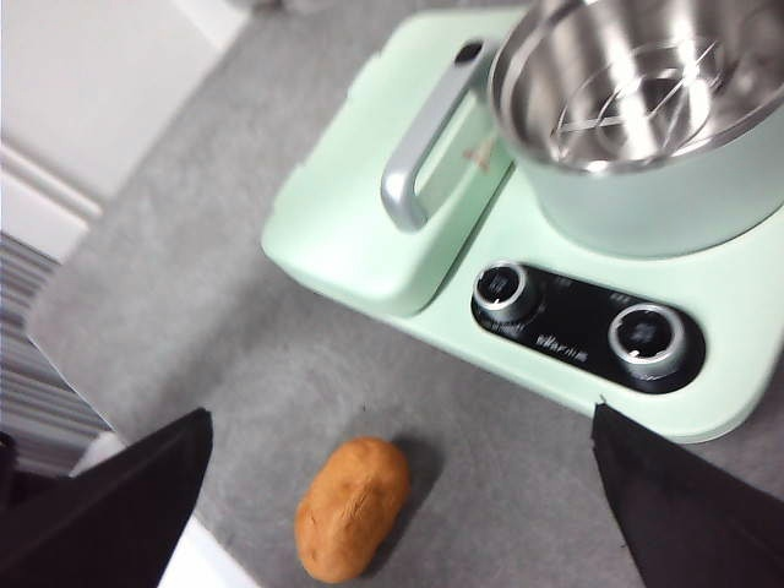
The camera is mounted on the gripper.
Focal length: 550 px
1. need to line the fingers up with the potato at pixel <347, 511>, which way, left or right?
A: right
B: left
B
2. need to line the fingers up with the small mint-green steamer at pixel <333, 238>, which way, left or right?
A: left
B: right
A
3. how far away is the small mint-green steamer at pixel <333, 238> from the camera in this shot
A: 8.5 cm
B: 4.0 cm
C: 18.3 cm
D: 39.3 cm
D
4. How far must I push the gripper forward so the fingertips line up with the potato at pixel <347, 511>?
A: 4.7 cm
B: 2.5 cm
C: 8.6 cm
D: 16.0 cm
D
